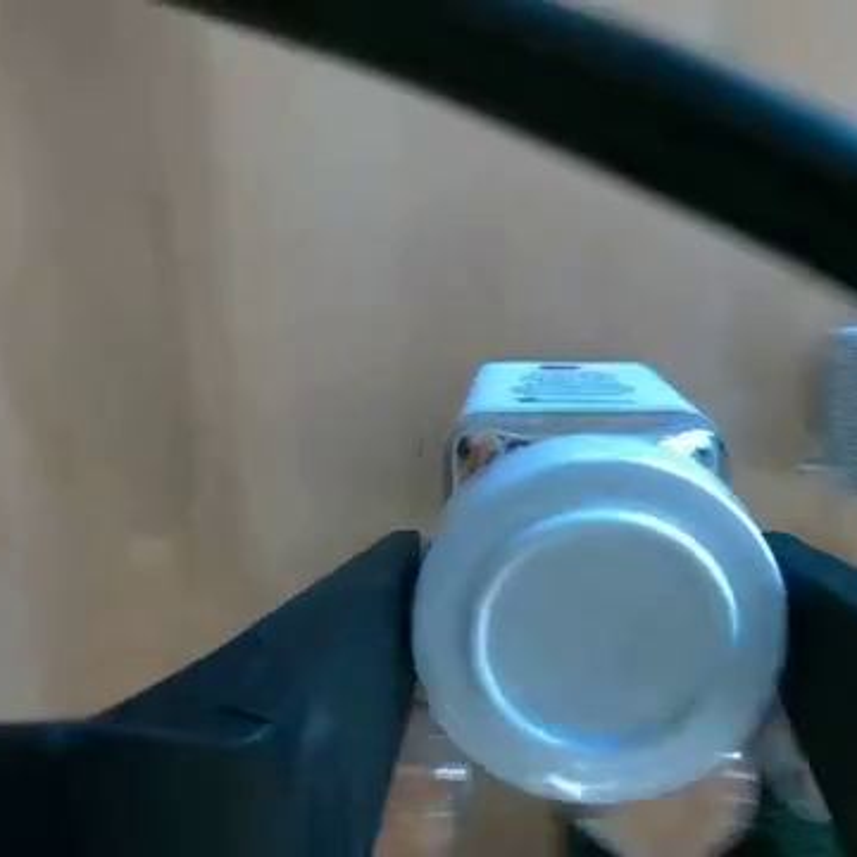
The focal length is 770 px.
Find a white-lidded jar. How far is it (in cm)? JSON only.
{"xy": [603, 591], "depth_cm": 8.6}
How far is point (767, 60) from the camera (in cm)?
19.4
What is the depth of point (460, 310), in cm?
19.1
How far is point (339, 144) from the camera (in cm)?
18.2
